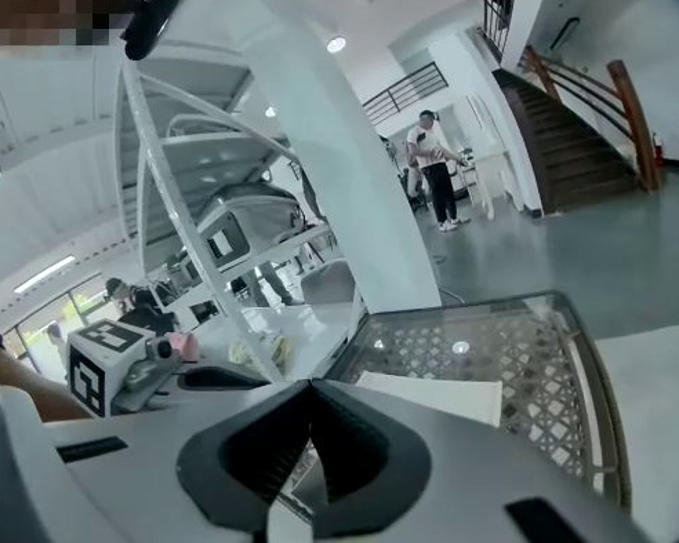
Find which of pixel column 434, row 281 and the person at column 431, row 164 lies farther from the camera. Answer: person at column 431, row 164
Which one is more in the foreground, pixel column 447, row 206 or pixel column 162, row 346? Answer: pixel column 162, row 346
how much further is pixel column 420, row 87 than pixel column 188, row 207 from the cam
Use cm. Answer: 286.0
